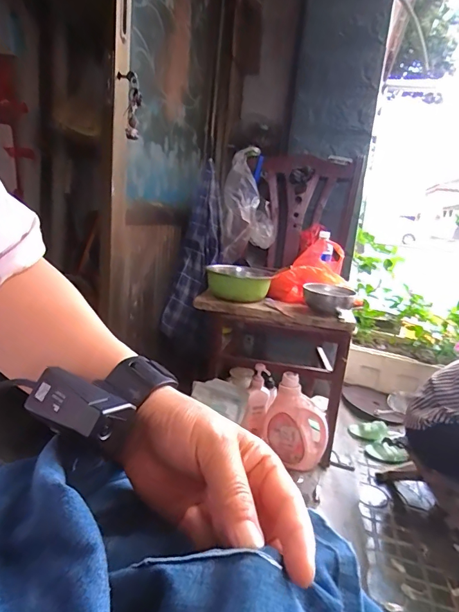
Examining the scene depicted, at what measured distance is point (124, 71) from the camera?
2.918ft

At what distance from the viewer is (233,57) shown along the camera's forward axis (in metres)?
1.668

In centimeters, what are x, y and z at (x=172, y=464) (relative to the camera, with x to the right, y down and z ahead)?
(-3.5, 9.7, 24.9)

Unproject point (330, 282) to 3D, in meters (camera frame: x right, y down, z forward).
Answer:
(0.305, -0.071, 1.226)

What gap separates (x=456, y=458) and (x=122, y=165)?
1102mm

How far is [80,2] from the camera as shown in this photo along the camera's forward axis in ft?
5.082

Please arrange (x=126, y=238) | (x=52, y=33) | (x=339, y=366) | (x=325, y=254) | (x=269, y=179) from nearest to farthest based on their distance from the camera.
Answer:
1. (x=126, y=238)
2. (x=339, y=366)
3. (x=325, y=254)
4. (x=269, y=179)
5. (x=52, y=33)

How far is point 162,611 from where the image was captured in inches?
6.91

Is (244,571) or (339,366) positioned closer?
(244,571)

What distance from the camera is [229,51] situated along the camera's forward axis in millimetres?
1642

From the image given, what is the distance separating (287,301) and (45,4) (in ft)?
5.110

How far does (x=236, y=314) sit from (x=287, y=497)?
0.889 m

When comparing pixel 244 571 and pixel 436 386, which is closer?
pixel 244 571

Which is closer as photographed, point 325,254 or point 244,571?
point 244,571

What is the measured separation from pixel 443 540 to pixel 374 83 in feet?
4.683

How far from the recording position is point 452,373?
1.066 metres

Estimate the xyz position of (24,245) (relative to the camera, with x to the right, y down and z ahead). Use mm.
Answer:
(-168, -50, 332)

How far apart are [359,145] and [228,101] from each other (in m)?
0.622

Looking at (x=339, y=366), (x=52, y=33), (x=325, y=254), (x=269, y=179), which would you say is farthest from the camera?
(x=52, y=33)

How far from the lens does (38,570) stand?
0.568ft

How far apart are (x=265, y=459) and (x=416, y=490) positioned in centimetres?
118.6

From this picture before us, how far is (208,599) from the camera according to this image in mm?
183

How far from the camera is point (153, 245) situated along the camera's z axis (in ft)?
4.052
